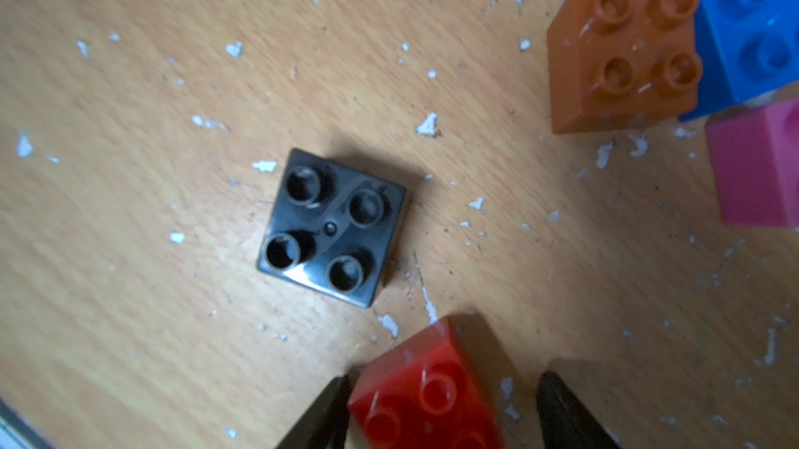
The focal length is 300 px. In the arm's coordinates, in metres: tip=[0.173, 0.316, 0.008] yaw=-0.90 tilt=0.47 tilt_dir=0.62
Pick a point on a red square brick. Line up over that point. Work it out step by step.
Red square brick: at (428, 413)
Where the gripper would land: (438, 390)
Error right in the picture ≈ -0.003 m
Error up in the picture ≈ 0.004 m
Picture right, in the arm's axes = (cos(yaw), sin(yaw)) = (cos(-0.90), sin(-0.90)) = (0.622, -0.783)
Picture up, in the arm's axes = (-sin(yaw), cos(yaw)) = (0.783, 0.622)
Move = error right × picture right + error up × picture up = -0.003 × (0.622, -0.783) + 0.004 × (0.783, 0.622) = (0.001, 0.005) m
New position = tip + move = (0.173, 0.316) + (0.001, 0.005) = (0.174, 0.321) m
Length of the move = √(0.001² + 0.005²) = 0.005 m
Lined up already (within 0.02 m)? 0.005 < 0.02, so yes
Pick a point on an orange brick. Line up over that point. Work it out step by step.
Orange brick: at (623, 54)
Where the gripper would land: (438, 390)
Error right in the picture ≈ 0.044 m
Error up in the picture ≈ 0.088 m
Picture right, in the arm's axes = (cos(yaw), sin(yaw)) = (cos(-0.90), sin(-0.90)) = (0.622, -0.783)
Picture up, in the arm's axes = (-sin(yaw), cos(yaw)) = (0.783, 0.622)
Move = error right × picture right + error up × picture up = 0.044 × (0.622, -0.783) + 0.088 × (0.783, 0.622) = (0.096, 0.020) m
New position = tip + move = (0.173, 0.316) + (0.096, 0.020) = (0.269, 0.336) m
Length of the move = √(0.096² + 0.020²) = 0.098 m
Lined up already (within 0.02 m)? 0.098 ≥ 0.02, so no
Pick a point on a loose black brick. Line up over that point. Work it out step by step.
Loose black brick: at (331, 226)
Where the gripper would land: (438, 390)
Error right in the picture ≈ -0.028 m
Error up in the picture ≈ 0.048 m
Picture right, in the arm's axes = (cos(yaw), sin(yaw)) = (cos(-0.90), sin(-0.90)) = (0.622, -0.783)
Picture up, in the arm's axes = (-sin(yaw), cos(yaw)) = (0.783, 0.622)
Move = error right × picture right + error up × picture up = -0.028 × (0.622, -0.783) + 0.048 × (0.783, 0.622) = (0.020, 0.052) m
New position = tip + move = (0.173, 0.316) + (0.020, 0.052) = (0.193, 0.368) m
Length of the move = √(0.020² + 0.052²) = 0.056 m
Lined up already (within 0.02 m)? 0.056 ≥ 0.02, so no
